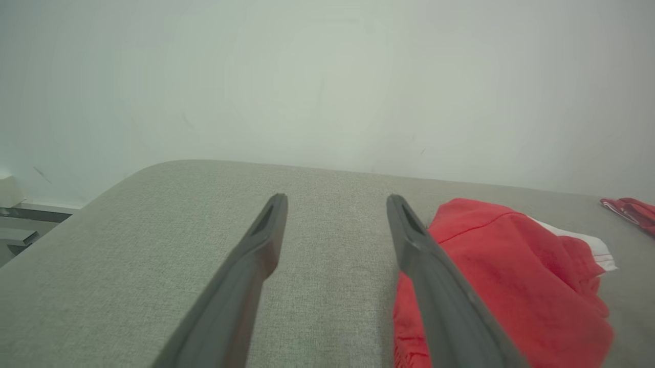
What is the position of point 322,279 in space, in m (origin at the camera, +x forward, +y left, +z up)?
(0.239, 0.005, -0.081)

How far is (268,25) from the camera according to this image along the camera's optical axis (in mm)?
508

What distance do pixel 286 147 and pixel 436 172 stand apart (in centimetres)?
40.8

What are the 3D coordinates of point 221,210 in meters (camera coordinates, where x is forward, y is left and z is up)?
(0.320, 0.138, -0.020)

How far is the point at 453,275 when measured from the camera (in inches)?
2.71

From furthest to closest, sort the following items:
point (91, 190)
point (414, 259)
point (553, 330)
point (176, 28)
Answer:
point (91, 190) → point (176, 28) → point (553, 330) → point (414, 259)

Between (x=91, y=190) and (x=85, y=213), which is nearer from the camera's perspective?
(x=85, y=213)

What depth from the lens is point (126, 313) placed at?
0.644 feet

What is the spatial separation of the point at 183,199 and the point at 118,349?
0.663 ft

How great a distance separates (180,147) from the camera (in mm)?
633

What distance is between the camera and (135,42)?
20.23 inches

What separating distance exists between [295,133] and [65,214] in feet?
2.436

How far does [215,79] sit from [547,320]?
0.666m

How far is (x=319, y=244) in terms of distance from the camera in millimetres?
276

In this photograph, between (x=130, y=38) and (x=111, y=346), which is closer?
(x=111, y=346)

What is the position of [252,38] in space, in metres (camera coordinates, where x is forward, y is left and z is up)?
(0.519, 0.162, 0.334)

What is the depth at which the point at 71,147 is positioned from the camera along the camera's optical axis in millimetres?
624

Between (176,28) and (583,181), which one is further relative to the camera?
(583,181)

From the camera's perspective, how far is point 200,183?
38.2cm

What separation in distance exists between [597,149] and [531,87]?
0.978ft

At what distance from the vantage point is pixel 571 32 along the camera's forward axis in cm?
51.1

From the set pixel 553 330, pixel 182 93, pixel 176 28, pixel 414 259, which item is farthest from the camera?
pixel 182 93

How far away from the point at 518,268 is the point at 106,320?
0.316m
